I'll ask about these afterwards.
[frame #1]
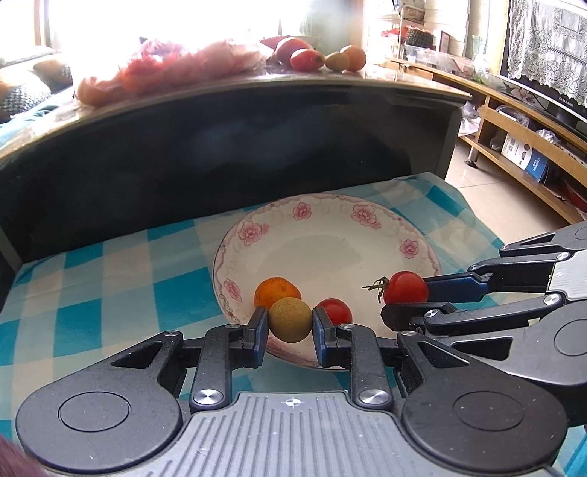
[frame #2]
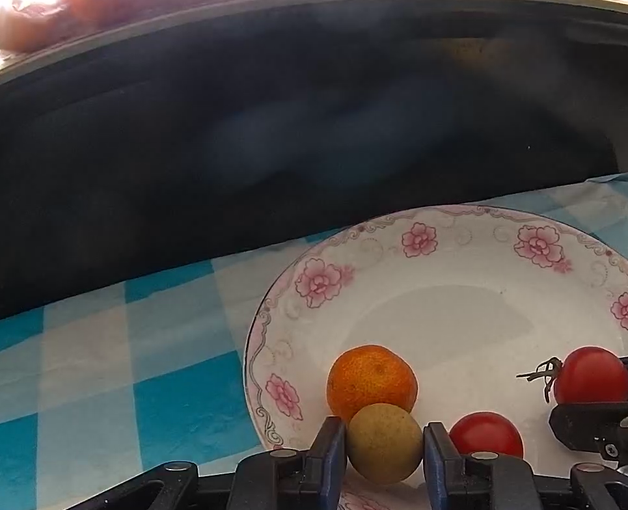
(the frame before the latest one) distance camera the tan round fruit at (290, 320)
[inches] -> It's 5.4 inches away.
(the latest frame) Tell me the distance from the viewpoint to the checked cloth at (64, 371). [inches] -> I'd say 8.8 inches.
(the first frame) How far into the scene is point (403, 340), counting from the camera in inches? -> That's 3.5 inches.
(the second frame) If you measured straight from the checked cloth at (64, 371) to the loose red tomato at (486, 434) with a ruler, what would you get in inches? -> 8.1 inches or so.
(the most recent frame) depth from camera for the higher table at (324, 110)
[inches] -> 9.5 inches from the camera.
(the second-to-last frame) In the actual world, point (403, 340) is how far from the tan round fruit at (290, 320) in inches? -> approx 2.5 inches
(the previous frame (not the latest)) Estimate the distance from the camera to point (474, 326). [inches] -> It's 3.6 inches away.
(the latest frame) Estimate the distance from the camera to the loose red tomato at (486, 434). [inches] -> Roughly 5.5 inches.
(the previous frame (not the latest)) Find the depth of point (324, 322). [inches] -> Roughly 4.7 inches from the viewpoint.
